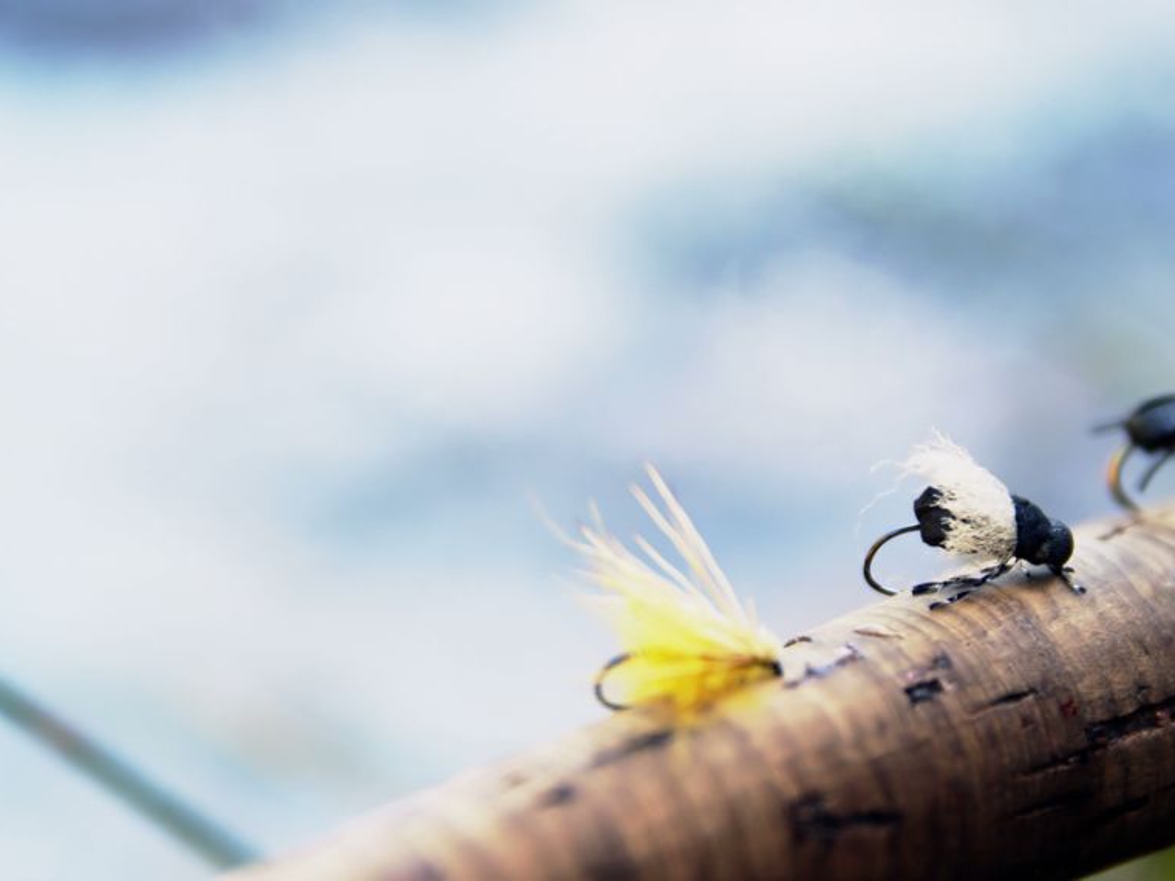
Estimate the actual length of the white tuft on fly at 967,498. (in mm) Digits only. 11
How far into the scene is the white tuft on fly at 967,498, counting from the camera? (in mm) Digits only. 178
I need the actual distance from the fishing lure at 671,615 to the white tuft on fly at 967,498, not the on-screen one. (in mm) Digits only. 29
